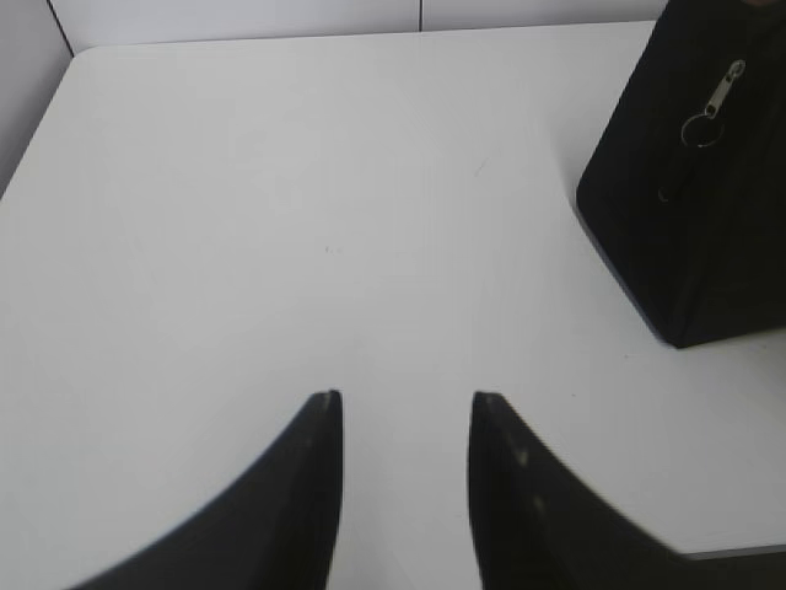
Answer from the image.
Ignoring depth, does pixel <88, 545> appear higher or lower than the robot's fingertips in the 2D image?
lower

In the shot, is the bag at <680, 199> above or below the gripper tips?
above

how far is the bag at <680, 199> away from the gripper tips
around 30.3 centimeters

